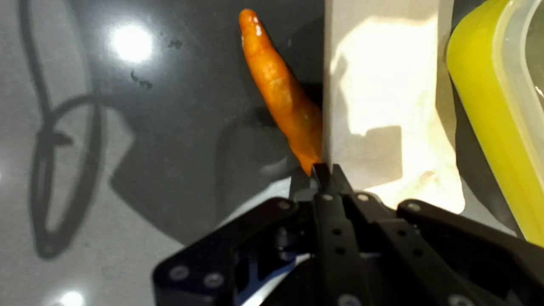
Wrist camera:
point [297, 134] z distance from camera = 19.6 cm
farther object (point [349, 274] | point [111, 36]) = point [111, 36]
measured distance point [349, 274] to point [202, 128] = 15.9 cm
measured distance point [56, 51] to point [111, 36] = 3.5 cm
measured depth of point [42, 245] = 22.1 cm
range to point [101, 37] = 19.5 cm
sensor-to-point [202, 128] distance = 21.3 cm
